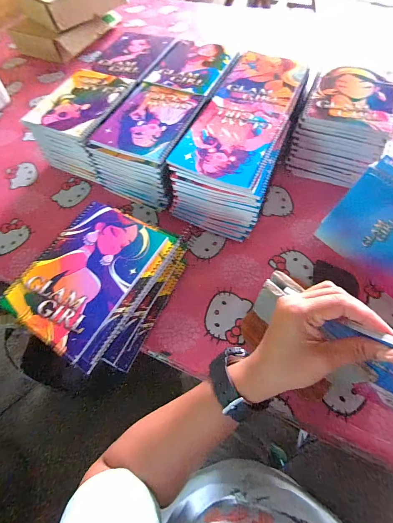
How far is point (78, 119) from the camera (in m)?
0.544
